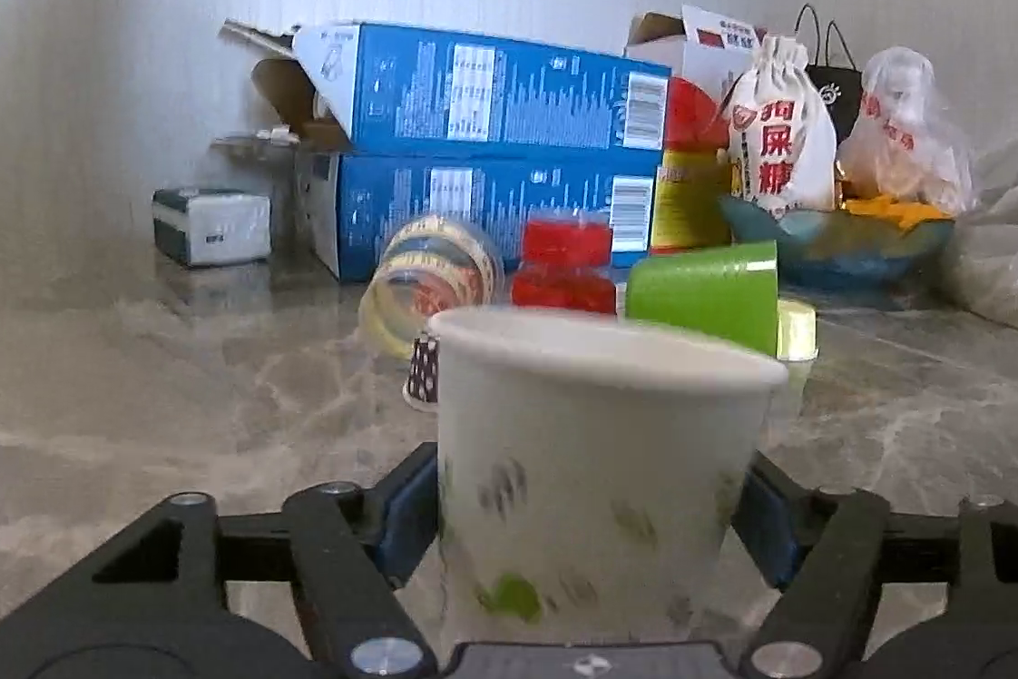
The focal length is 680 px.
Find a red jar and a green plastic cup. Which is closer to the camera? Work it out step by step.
Red jar: at (567, 245), depth: about 41.1 cm
Green plastic cup: at (713, 290), depth: about 34.7 cm
Compare the depths: 34.7 < 41.1
Answer: green plastic cup
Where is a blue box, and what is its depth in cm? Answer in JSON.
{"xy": [406, 90], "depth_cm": 49.8}
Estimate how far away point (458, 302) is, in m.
0.337
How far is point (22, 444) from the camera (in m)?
0.204
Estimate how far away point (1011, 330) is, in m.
0.502
